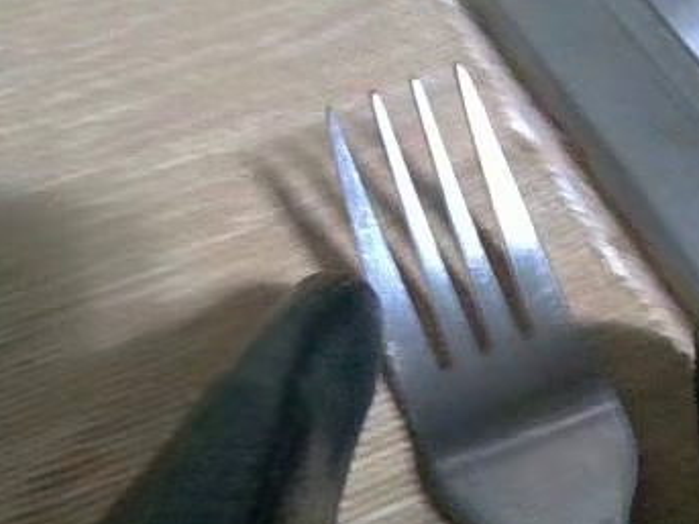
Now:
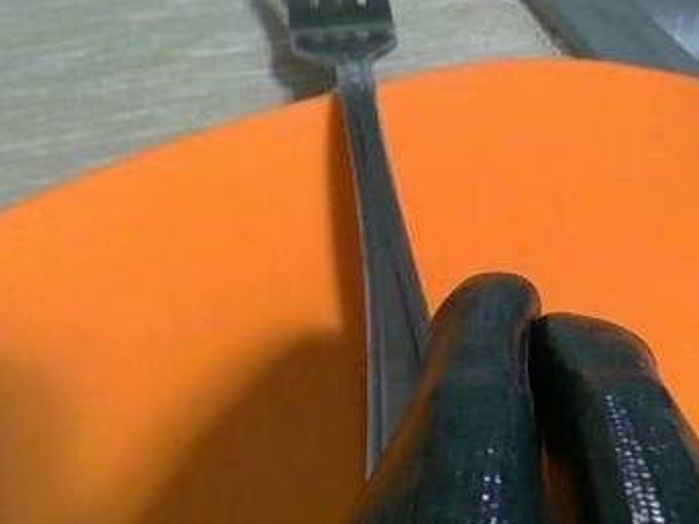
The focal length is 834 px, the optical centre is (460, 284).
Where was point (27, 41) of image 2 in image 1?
out of view
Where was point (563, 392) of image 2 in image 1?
on the gripper
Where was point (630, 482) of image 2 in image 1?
on the gripper
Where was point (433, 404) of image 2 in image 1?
on the gripper
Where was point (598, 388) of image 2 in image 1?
on the gripper
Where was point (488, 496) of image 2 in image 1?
on the gripper
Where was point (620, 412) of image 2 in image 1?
on the gripper
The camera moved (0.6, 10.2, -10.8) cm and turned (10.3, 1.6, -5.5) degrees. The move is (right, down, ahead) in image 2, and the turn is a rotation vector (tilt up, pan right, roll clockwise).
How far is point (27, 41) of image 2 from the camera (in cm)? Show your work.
Match in image 1: out of view, so can't triangulate
Estimated depth: about 21.3 cm
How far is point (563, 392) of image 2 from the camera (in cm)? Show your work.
Match in image 1: it moves with the camera, so can't triangulate
Estimated depth: about 7.9 cm
